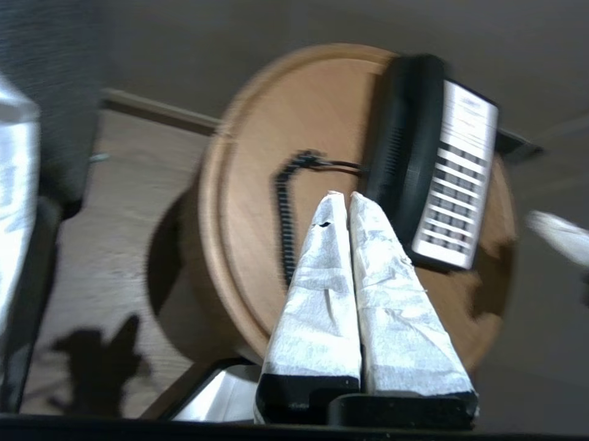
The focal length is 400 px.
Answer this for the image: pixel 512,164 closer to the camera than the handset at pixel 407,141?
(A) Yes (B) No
B
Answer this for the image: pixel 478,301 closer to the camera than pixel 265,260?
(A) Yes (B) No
B
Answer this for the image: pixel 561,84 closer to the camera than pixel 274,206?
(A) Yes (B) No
B
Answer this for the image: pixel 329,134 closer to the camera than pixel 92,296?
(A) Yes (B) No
A
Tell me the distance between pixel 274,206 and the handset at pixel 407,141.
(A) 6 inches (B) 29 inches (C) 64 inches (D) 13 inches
A
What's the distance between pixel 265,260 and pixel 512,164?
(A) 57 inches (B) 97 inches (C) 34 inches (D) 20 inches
C
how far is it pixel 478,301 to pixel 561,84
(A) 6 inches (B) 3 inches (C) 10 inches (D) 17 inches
D
